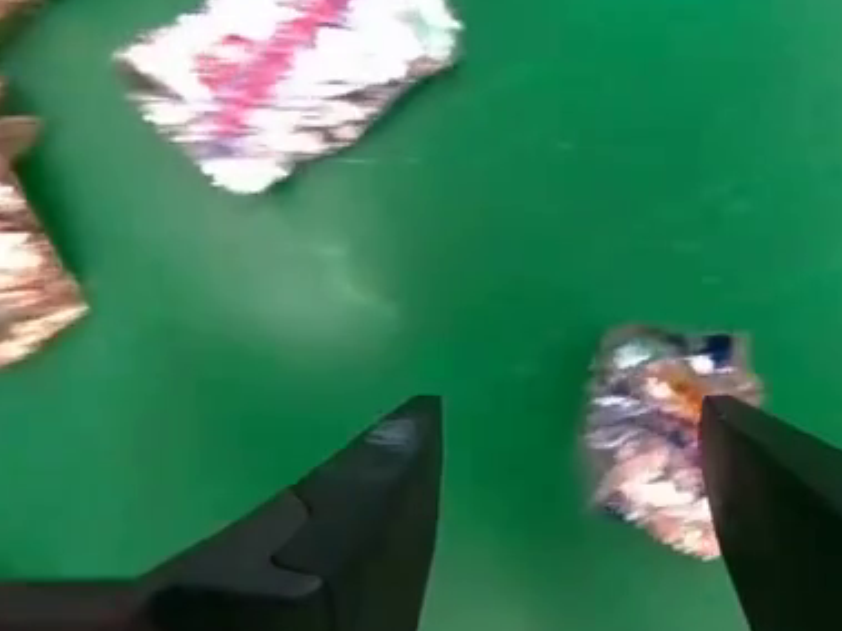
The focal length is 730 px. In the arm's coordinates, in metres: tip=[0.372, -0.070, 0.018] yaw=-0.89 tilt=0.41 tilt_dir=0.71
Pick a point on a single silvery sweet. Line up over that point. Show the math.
Single silvery sweet: pixel (658, 434)
Where the gripper would land: (583, 425)
Offset right in the picture ~ 0.013 m
Offset up in the picture ~ -0.001 m
Picture right, in the arm's axes = (cos(yaw), sin(yaw)) = (cos(-0.89), sin(-0.89)) = (0.629, -0.777)
Picture up, in the arm's axes = (-sin(yaw), cos(yaw)) = (0.777, 0.629)
Move = offset right * picture right + offset up * picture up = 0.013 * (0.629, -0.777) + (-0.001) * (0.777, 0.629) = (0.007, -0.011) m
Goal = tip + move = (0.372, -0.070) + (0.007, -0.011) = (0.379, -0.081) m
Distance to move = sqrt(0.007**2 + (-0.011)**2) = 0.013 m
Already lined up (within 0.02 m)? 0.013 < 0.02, so yes
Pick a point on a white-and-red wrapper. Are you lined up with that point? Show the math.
White-and-red wrapper: pixel (294, 49)
Where the gripper would land: (583, 425)
Offset right in the picture ~ -0.049 m
Offset up in the picture ~ 0.064 m
Picture right, in the arm's axes = (cos(yaw), sin(yaw)) = (cos(-0.89), sin(-0.89)) = (0.629, -0.777)
Picture up, in the arm's axes = (-sin(yaw), cos(yaw)) = (0.777, 0.629)
Move = offset right * picture right + offset up * picture up = -0.049 * (0.629, -0.777) + 0.064 * (0.777, 0.629) = (0.019, 0.078) m
Goal = tip + move = (0.372, -0.070) + (0.019, 0.078) = (0.391, 0.008) m
Distance to move = sqrt(0.019**2 + 0.078**2) = 0.080 m
Lined up (within 0.02 m)? 0.080 >= 0.02, so no
